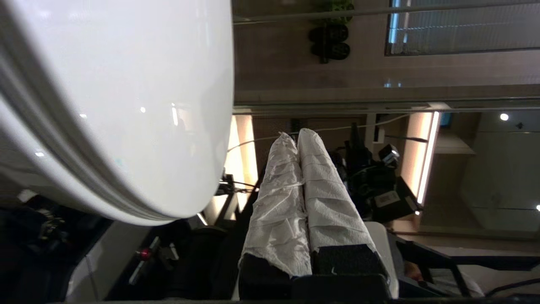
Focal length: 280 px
So how much further back is the surface at (332, 100) than the glossy toilet at (127, 106), then? (in inches) Tell me briefly. Roughly 38.0 inches.
quick check: the surface at (292, 74) or the surface at (328, 125) closer to cam? Tell me briefly. That would be the surface at (328, 125).
What's the range from the camera to the surface at (55, 28)? (in inches) Tell me briefly. 6.1 inches or so.
From where the camera sits, does the surface at (22, 66) lie nearer than the surface at (76, 283)? Return a boolean. true
Estimate the distance that separates the surface at (328, 125) and the glossy toilet at (127, 106). (in inches) Tell me briefly. About 44.6 inches, straight-line.
Camera-to-surface at (301, 39) range? (in inches) Tell me briefly. About 59.3 inches from the camera.
how far away is the surface at (332, 100) from the surface at (55, 28)
(in inches) Tell me briefly. approx 44.1 inches
